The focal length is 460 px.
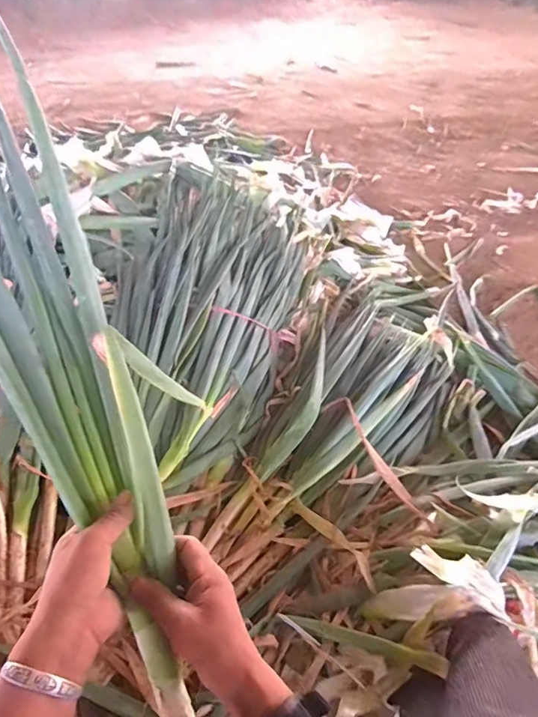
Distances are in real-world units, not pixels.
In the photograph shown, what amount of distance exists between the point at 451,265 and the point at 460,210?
0.42 m

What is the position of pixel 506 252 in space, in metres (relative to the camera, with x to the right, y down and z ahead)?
(0.841, -0.349, 1.822)

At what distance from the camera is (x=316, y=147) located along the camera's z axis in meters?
2.41

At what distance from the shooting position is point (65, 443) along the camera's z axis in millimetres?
407

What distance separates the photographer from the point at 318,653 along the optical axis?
71.3cm

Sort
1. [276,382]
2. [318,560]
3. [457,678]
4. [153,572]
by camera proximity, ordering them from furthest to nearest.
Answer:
1. [276,382]
2. [318,560]
3. [457,678]
4. [153,572]

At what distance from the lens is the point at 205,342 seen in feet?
3.44

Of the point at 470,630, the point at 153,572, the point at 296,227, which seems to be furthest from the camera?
the point at 296,227

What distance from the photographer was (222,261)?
3.956ft

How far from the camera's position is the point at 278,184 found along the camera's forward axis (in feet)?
5.75

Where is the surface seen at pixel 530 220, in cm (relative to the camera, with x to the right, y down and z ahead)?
(100.5, -50.1, 200.9)

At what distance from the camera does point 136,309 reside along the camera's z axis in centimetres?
107.9

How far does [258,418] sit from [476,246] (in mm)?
1229

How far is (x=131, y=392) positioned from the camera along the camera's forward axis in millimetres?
413

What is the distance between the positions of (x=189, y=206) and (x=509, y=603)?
1132mm

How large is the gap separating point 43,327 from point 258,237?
3.019 ft

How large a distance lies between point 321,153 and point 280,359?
1496 mm

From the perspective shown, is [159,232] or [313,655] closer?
[313,655]

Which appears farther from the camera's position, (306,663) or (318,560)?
(318,560)

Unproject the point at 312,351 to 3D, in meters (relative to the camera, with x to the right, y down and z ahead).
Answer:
(0.100, -0.005, 1.152)

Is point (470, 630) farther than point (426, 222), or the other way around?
point (426, 222)

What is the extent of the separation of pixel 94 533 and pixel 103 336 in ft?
0.57

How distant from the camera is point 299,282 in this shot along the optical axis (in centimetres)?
131.5
